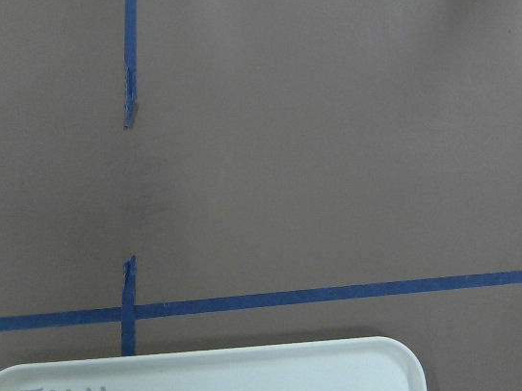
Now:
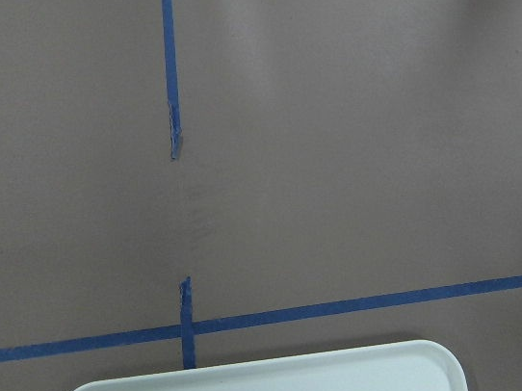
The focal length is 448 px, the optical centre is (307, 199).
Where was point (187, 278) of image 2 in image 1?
[132, 258]
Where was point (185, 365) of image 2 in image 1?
[123, 351]
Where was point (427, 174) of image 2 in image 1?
[401, 159]
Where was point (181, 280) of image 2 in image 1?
[125, 259]
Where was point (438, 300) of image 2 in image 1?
[403, 295]
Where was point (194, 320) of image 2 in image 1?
[136, 303]
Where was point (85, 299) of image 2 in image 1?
[19, 274]
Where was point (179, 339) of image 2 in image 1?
[119, 323]
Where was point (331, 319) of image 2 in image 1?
[286, 309]
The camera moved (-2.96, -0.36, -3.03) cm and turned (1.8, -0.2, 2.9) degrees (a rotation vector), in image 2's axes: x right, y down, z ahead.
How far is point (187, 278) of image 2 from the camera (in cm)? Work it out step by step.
Same point in image 1: (132, 258)
Lens distortion: small
With the camera's turn undone = (132, 258) rotated by (-1.8, 0.2, -2.9) degrees = (137, 281)
Parallax in x = 137 − 187 = -50 px
Pixels from centre = 137 − 307 = -170 px
Depth = (focal length × move right − pixels from centre × move ahead) ÷ parallax = (448 × (-2.96) − (-170) × (-3.03)) ÷ (-50) = (-1326.08 − 515.1) ÷ (-50) = -1841.18 ÷ (-50) = 36.8 cm
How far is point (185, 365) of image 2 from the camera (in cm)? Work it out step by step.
Same point in image 1: (123, 351)
Lens distortion: small
With the camera's turn undone = (123, 351) rotated by (-1.8, 0.2, -2.9) degrees = (131, 376)
Parallax in x = 131 − 185 = -54 px
Pixels from centre = 131 − 307 = -176 px
Depth = (focal length × move right − pixels from centre × move ahead) ÷ parallax = (448 × (-2.96) − (-176) × (-3.03)) ÷ (-54) = (-1326.08 − 533.28) ÷ (-54) = -1859.36 ÷ (-54) = 34.4 cm
